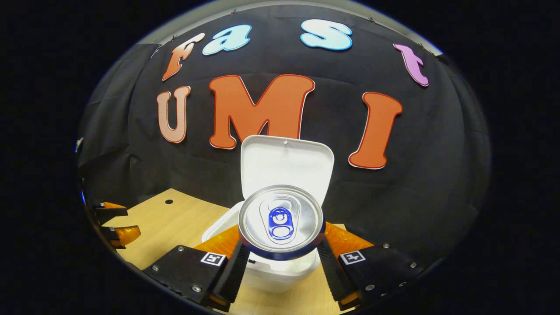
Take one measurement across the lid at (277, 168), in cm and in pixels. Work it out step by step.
True span ≈ 18.6 cm
Endpoints: (240, 166), (331, 173)
Span in the image = √((331 − 240)² + (173 − 166)²) = 91 px
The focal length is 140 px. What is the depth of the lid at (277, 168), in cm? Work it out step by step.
Depth = focal length × true span / span in the image = 140 × 18.6 / 91 = 28.6 cm
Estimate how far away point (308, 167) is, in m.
0.26
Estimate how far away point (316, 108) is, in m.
0.37
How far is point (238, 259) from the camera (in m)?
0.07
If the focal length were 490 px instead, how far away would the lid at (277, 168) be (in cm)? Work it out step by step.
Depth = focal length × true span / span in the image = 490 × 18.6 / 91 = 100.2 cm
